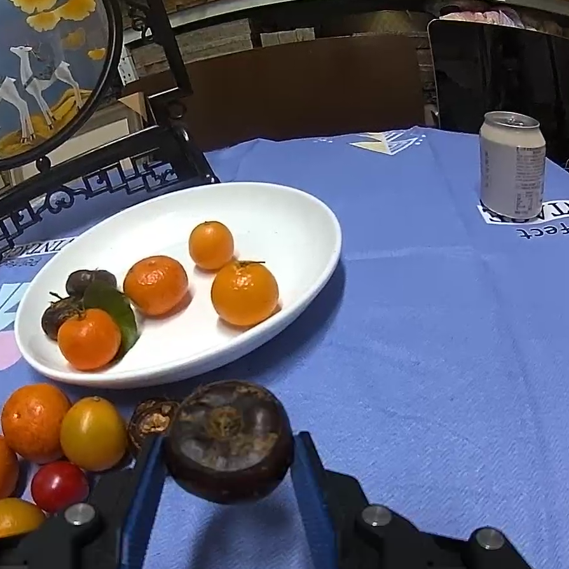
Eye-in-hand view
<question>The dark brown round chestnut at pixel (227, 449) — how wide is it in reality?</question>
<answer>3.9 centimeters.</answer>
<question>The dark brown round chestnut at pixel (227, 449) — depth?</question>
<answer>11.2 centimeters.</answer>
